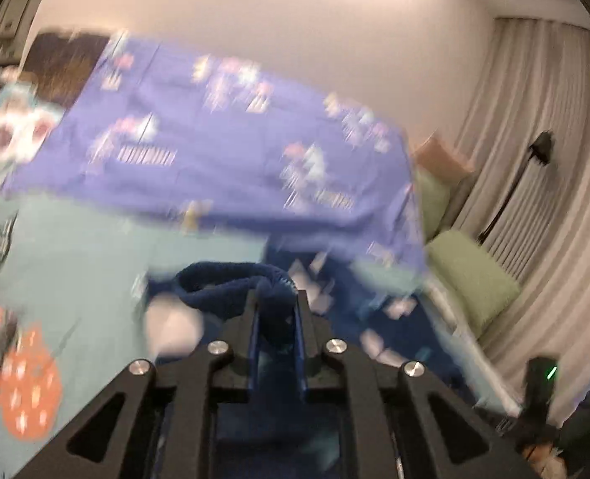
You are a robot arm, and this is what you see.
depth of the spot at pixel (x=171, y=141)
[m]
0.664 meters
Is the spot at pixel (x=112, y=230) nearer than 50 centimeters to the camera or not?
yep
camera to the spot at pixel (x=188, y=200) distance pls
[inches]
21.5 inches
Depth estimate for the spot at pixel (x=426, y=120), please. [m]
1.270 meters
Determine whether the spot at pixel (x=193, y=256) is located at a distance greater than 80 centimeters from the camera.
nope
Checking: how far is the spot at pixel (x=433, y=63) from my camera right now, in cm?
107.7 centimeters
